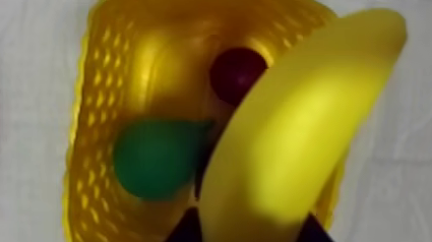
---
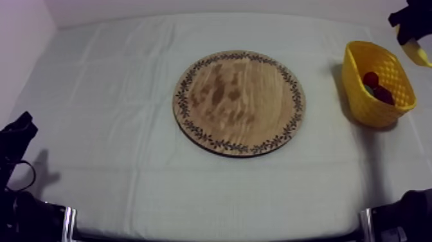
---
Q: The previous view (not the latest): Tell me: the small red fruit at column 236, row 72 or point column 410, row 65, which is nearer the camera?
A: small red fruit at column 236, row 72
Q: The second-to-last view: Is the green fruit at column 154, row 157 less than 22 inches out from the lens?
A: yes
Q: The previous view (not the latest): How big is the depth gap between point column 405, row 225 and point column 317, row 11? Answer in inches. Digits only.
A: 5.2
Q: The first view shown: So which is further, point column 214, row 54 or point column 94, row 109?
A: point column 214, row 54
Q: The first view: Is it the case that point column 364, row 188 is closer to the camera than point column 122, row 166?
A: no
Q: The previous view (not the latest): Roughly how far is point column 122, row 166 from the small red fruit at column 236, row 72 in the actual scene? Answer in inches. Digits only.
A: 4.3
